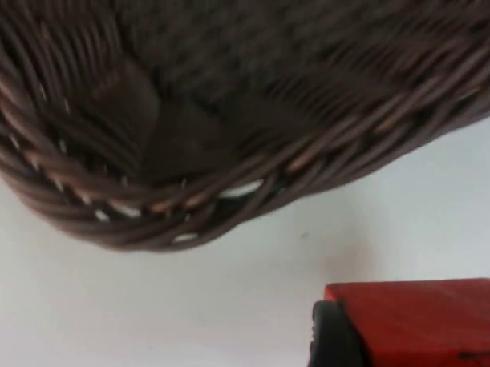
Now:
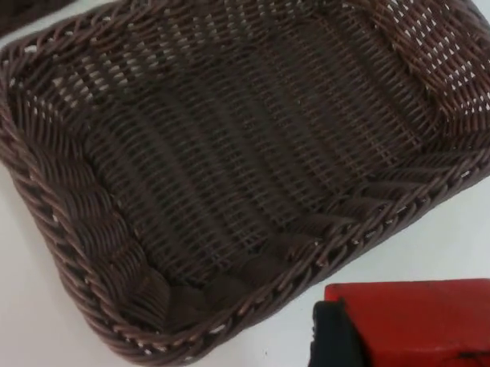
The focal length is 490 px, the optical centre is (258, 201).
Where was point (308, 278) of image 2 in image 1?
[439, 119]
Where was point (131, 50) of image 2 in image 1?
out of view
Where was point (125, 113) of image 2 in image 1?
out of view
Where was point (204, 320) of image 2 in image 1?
[222, 170]
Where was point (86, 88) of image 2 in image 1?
out of view
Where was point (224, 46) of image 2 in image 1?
out of view
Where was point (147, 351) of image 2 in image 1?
[99, 214]
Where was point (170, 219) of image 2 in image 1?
out of view
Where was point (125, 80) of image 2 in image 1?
out of view
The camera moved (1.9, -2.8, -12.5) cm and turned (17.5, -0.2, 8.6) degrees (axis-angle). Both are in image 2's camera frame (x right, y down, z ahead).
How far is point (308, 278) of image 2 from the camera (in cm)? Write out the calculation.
Match in image 1: (439, 119)
Lens distortion: small
Without the rotation = (439, 119) rotated by (-17.5, 0.2, -8.6) degrees = (436, 243)
Parallax in x = 436 - 308 = 128 px
Pixels from centre = 436 - 258 = 178 px
Depth = (focal length · move right - pixels from centre · move ahead) / parallax = (490 · 1.9 - 178 · (-12.5)) / 128 = (931 - (-2225)) / 128 = 3156 / 128 = 24.7 cm
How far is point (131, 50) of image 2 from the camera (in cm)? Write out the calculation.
Match in image 1: out of view, so can't triangulate
Depth ≈ 30.0 cm
